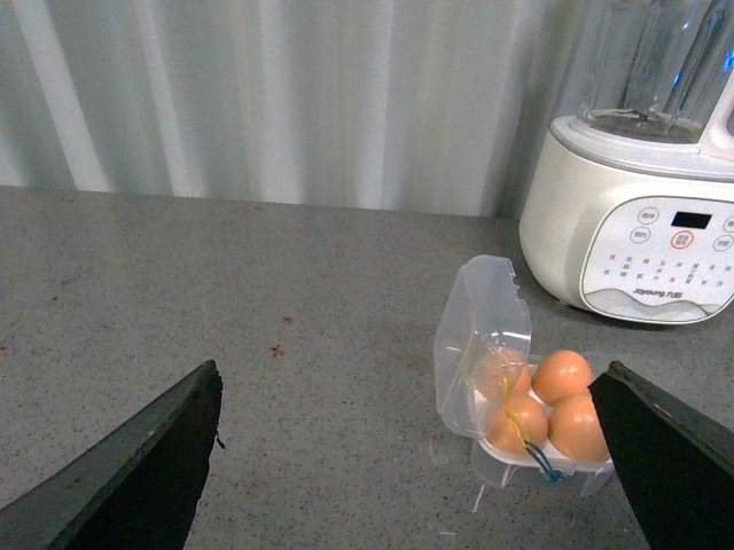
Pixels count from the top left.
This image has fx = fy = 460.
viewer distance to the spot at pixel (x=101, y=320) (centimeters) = 44.9
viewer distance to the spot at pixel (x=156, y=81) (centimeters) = 63.0
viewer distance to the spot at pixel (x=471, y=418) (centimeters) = 28.6
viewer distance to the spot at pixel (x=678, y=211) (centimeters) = 38.9
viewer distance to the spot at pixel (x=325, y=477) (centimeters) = 31.6
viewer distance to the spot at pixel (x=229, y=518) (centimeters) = 28.9
